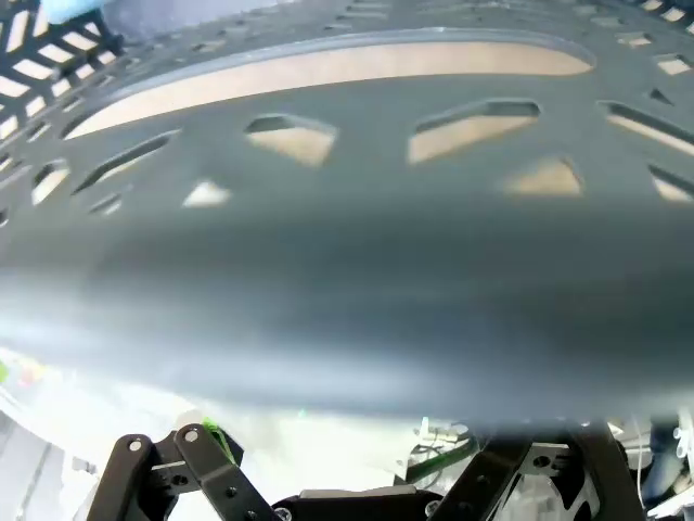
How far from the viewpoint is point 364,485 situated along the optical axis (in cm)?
33.3

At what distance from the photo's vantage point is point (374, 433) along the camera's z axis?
15.05 inches
